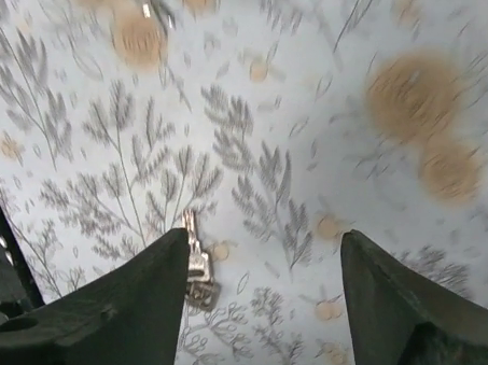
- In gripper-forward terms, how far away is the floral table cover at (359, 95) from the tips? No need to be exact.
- It's 101mm.
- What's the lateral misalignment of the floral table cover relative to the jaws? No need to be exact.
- 46mm right, more or less.
